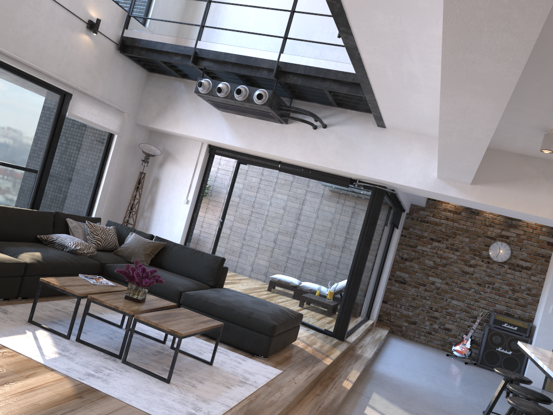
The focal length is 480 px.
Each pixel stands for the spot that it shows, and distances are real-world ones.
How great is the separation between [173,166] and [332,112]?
2.51m

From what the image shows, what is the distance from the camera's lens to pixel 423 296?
8.78 metres

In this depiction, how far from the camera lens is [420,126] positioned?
5.21 meters

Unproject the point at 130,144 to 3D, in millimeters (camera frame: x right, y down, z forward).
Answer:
(-2086, -1004, 6838)

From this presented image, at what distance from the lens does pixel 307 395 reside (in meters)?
4.06

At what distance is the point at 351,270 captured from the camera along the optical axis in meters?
6.20

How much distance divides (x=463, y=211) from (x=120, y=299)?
6.85 metres

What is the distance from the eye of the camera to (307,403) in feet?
12.7

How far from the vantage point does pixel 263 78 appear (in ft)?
18.2

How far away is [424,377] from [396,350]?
125 centimetres

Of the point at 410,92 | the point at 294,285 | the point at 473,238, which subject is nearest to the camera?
the point at 410,92

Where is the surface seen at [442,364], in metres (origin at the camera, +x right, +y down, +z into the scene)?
(2.56, 2.31, 7.41)

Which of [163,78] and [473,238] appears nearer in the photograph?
[163,78]

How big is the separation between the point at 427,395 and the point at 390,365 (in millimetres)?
950

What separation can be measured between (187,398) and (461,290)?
675 cm

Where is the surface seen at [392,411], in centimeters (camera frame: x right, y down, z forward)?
(111, 188, 458)

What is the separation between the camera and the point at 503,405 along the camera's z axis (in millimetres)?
5962

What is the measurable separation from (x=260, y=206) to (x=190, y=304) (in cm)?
286

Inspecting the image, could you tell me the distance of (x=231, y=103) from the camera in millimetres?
5752

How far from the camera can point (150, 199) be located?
707 centimetres

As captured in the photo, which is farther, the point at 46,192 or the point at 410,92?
the point at 46,192

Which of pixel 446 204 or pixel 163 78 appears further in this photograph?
pixel 446 204

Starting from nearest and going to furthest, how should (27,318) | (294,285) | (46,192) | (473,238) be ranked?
(27,318), (46,192), (294,285), (473,238)
